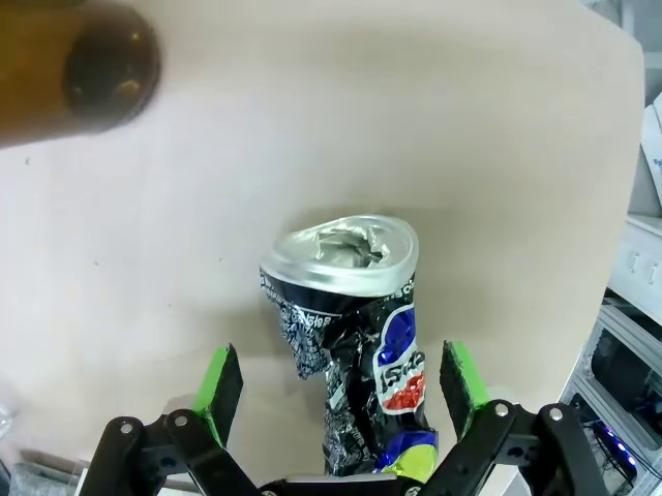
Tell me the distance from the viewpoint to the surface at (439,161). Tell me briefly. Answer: Depth: 146 mm.
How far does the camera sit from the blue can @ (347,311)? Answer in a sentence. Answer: Its depth is about 128 mm.
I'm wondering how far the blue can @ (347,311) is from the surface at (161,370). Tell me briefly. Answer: Around 113 mm.
